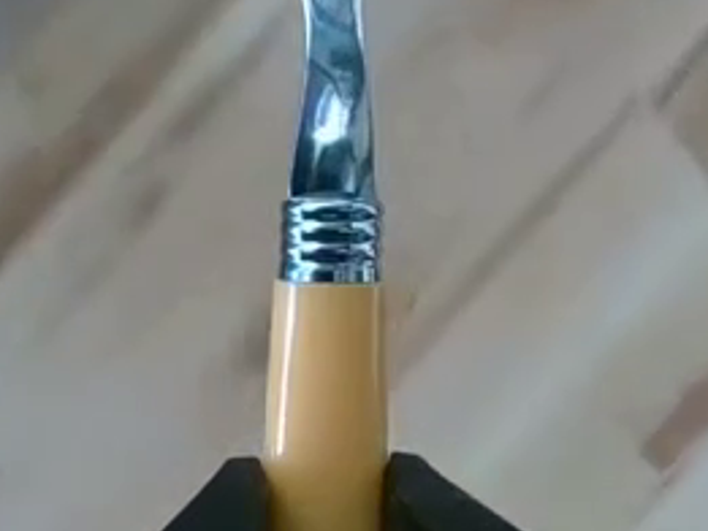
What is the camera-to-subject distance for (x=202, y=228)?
21.3cm

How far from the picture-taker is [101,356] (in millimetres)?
212

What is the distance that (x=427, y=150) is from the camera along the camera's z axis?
22.5cm

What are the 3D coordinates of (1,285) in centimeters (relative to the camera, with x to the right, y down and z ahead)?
(-8.5, 0.5, 20.3)

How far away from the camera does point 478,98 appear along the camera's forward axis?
226 mm

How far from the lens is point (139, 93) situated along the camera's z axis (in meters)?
0.20

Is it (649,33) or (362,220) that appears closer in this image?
(362,220)

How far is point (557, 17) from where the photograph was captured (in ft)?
0.75

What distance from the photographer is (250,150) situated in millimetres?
213

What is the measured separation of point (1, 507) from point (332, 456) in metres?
0.15

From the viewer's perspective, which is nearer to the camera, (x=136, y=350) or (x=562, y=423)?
(x=136, y=350)

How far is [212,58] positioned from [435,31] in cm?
5.4

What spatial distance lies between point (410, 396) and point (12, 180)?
0.378 feet

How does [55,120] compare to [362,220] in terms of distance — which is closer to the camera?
[362,220]

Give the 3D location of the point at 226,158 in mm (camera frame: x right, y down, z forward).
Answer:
(-31, -25, 212)

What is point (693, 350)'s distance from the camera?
25.5cm

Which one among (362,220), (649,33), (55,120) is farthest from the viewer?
(649,33)

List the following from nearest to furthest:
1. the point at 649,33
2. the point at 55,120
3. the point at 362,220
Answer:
the point at 362,220 → the point at 55,120 → the point at 649,33

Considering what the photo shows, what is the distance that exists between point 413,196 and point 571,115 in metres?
0.04

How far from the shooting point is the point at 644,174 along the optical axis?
24.2cm

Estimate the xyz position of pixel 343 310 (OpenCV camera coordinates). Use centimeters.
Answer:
(-0.2, 0.5, 10.0)

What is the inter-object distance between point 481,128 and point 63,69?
0.10 meters

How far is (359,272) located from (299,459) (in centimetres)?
2.2
